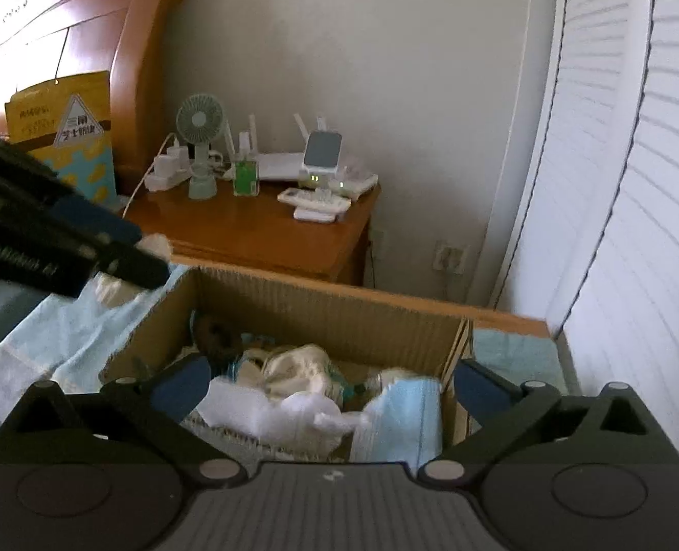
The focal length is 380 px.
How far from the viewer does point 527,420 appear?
72 millimetres

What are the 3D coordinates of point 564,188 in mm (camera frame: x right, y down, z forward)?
(365, -140, 529)

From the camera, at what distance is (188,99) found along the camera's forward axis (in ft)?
2.13

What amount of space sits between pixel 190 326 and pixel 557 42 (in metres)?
0.78

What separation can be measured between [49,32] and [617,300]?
1414mm

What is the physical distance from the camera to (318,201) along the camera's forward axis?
2.218ft

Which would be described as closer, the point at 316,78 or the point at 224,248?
the point at 224,248

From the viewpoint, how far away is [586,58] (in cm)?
42.8

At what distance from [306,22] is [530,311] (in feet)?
2.49

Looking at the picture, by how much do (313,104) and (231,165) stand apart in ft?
0.77

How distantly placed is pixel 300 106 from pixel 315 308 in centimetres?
68.0

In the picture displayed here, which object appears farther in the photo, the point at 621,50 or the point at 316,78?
the point at 316,78

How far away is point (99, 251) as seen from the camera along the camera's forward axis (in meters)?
0.13

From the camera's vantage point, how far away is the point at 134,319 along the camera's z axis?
34.5cm

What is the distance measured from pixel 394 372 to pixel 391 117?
67.8cm

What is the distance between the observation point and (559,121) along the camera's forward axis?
22.56 inches

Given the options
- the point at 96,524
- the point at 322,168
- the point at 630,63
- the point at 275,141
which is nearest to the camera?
the point at 96,524

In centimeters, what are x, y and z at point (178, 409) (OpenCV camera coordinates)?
(-4.7, 3.9, 10.0)

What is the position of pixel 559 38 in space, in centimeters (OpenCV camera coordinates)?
(42.9, -45.7, 54.1)

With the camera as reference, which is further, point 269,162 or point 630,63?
point 269,162

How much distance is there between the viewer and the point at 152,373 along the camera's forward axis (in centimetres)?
24.9

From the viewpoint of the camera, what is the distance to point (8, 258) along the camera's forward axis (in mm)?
81

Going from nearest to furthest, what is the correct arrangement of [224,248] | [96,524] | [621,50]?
1. [96,524]
2. [621,50]
3. [224,248]
